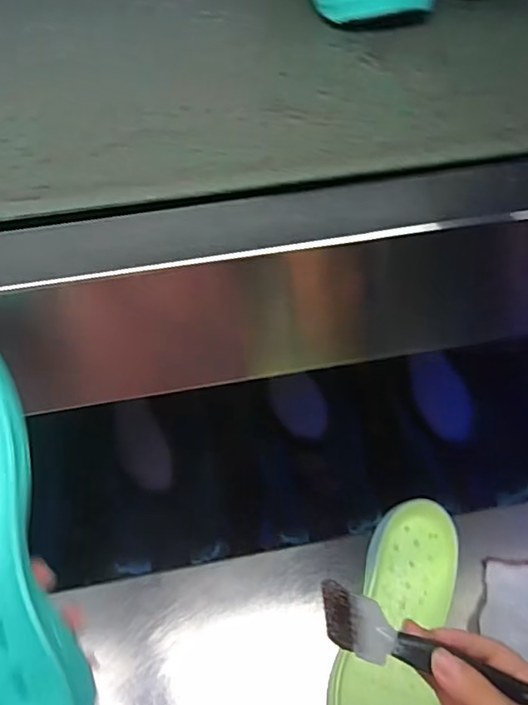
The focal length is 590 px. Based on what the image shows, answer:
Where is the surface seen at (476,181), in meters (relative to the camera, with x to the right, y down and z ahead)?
(0.109, -0.085, 0.322)

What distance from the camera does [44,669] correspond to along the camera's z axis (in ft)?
0.78

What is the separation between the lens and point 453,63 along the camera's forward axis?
416 mm

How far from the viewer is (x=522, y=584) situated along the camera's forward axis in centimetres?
58.3

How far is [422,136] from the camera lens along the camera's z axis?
0.36 m

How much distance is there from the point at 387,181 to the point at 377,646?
0.27 meters

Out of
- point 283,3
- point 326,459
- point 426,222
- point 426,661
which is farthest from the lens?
point 326,459

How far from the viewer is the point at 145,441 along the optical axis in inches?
28.47

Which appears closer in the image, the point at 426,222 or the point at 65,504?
the point at 426,222

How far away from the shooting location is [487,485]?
728 mm

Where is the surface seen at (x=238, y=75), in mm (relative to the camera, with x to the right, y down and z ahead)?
(-17, -177, 412)

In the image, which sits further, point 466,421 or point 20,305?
point 466,421

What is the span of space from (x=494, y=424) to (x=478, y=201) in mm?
527

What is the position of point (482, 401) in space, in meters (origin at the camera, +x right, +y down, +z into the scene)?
(0.288, 0.070, 0.781)

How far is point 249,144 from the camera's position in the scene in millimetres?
358

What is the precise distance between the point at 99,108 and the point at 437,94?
21.0 centimetres

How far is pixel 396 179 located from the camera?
32.9 centimetres

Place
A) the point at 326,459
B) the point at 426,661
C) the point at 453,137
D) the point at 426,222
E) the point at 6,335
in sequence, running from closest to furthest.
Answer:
the point at 426,222 → the point at 426,661 → the point at 453,137 → the point at 6,335 → the point at 326,459

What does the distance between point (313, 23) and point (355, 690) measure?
0.55 m

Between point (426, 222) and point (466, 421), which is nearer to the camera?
point (426, 222)

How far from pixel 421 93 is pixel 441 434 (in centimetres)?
47.2

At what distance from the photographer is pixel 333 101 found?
1.272 feet

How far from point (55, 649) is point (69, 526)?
522mm
